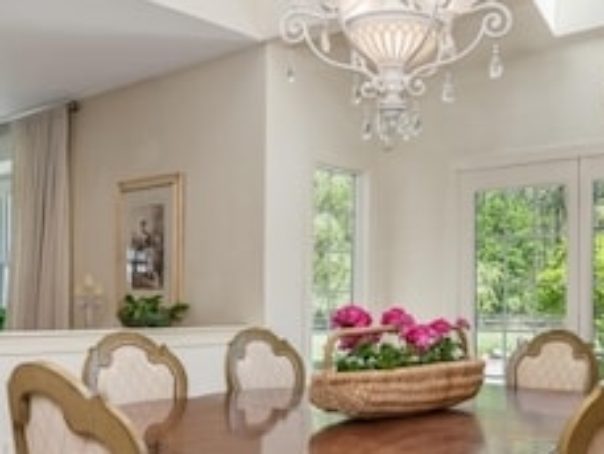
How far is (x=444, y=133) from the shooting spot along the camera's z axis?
5.33m

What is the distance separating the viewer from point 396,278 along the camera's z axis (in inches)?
213

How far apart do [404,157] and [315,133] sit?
825 mm

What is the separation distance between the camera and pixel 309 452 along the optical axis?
6.17 ft

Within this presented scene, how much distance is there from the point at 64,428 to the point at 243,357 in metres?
1.77

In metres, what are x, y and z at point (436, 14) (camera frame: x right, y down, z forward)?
(0.46, -0.69, 2.64)

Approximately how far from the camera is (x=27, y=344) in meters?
3.95

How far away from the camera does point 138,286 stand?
5436mm

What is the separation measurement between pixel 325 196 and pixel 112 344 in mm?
2413

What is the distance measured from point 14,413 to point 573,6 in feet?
13.1

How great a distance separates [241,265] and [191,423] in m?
2.40

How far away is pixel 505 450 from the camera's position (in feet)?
6.13

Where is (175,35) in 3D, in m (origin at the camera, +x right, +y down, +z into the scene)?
(-0.69, -1.06, 4.65)

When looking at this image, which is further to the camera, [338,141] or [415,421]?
[338,141]

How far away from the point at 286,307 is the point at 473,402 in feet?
6.91

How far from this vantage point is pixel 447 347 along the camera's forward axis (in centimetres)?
249

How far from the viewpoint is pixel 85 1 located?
4178 mm

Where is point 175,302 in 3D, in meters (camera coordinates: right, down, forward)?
(-0.80, 0.50, 5.13)

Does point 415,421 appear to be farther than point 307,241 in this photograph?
No

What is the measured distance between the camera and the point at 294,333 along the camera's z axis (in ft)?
15.4

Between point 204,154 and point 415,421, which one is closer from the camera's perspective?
point 415,421
